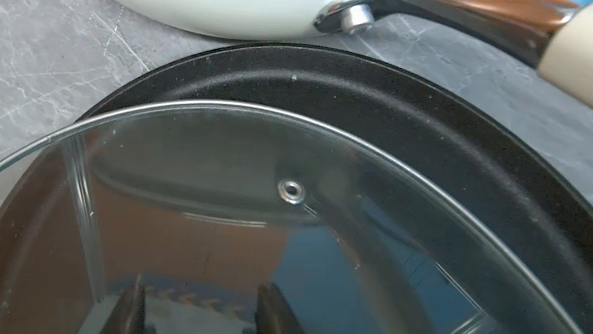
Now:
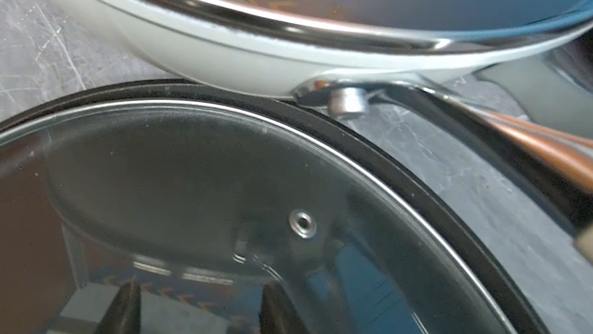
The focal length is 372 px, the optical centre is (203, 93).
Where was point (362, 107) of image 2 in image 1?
[367, 19]
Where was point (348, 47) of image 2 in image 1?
out of view
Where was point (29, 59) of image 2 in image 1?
[99, 55]
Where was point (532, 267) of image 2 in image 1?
[554, 134]
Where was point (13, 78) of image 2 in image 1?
[91, 72]
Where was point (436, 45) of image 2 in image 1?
out of view
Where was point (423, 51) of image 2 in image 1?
out of view
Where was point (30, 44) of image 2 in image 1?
[96, 44]
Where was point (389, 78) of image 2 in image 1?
out of view
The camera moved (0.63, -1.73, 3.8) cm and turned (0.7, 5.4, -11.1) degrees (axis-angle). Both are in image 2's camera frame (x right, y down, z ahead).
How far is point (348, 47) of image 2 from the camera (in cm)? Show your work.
Same point in image 1: out of view, so can't triangulate
Depth by eye ≈ 8.8 cm
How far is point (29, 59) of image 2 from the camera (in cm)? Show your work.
Same point in image 1: (99, 55)
Lens distortion: small
Without the rotation = (99, 55) rotated by (-0.7, -5.4, 11.1) degrees = (70, 35)
Shift in x = 70 − 29 = 41 px
Pixels from centre = 70 − 203 = -133 px
Depth = (focal length × move right − pixels from centre × move ahead) / shift = (372 × 0.63 − (-133) × 3.8) / 41 = (234.36 − (-505.4)) / 41 = 739.76 / 41 = 18.0 cm
